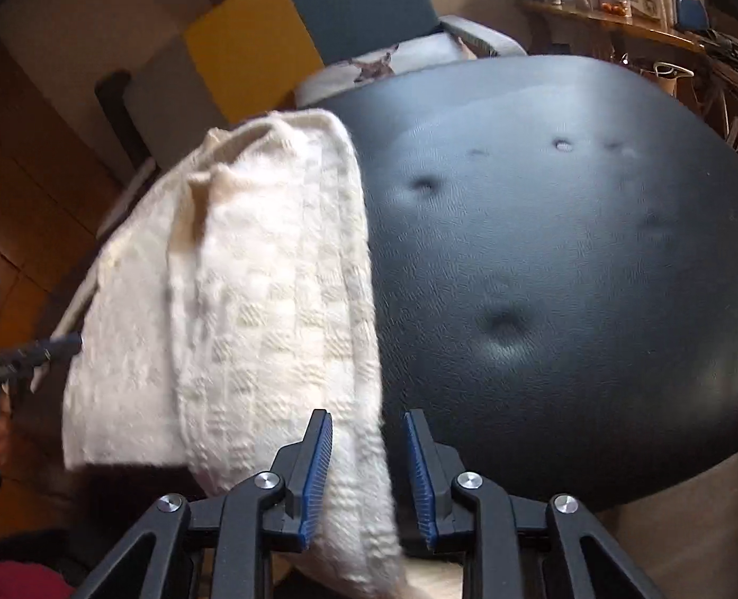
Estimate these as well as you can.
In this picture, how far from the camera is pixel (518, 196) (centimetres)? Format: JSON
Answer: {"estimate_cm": 18.5}
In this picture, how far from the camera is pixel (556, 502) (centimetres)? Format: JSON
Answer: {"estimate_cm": 6.1}
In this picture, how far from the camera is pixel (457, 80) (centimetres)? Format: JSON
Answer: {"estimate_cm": 32.7}
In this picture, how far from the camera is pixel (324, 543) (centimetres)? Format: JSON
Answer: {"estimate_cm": 9.2}
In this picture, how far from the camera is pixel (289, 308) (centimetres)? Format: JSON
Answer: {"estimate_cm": 15.9}
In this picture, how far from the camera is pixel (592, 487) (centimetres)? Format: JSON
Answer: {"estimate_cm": 9.1}
